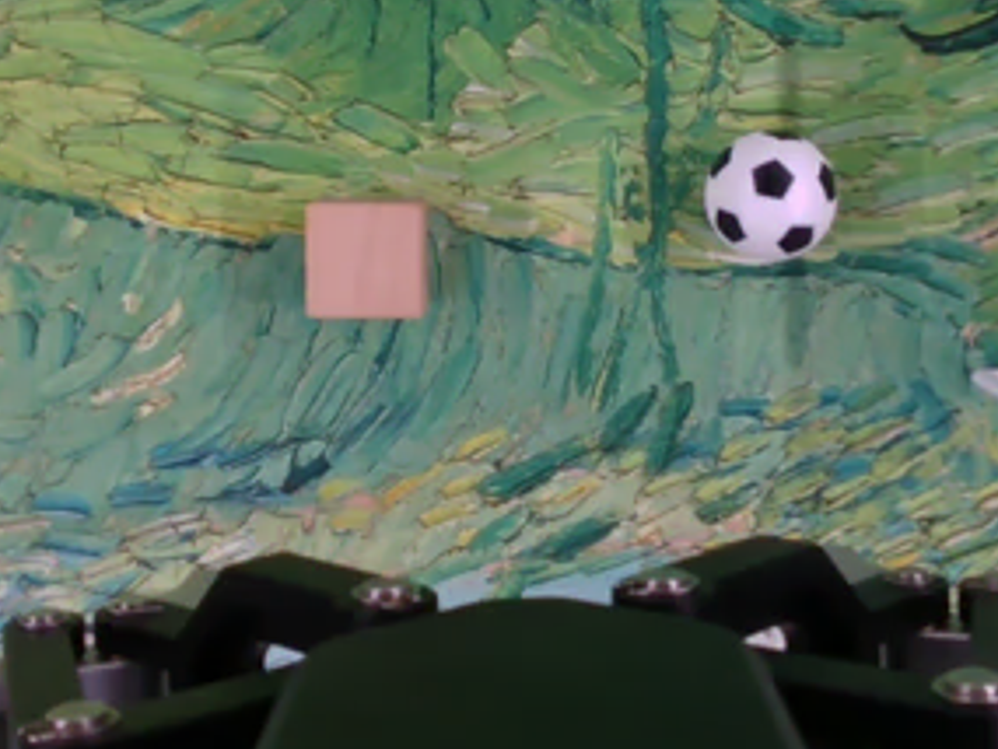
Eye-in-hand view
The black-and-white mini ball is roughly 3 centimeters across.
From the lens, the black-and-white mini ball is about 41 centimeters away.
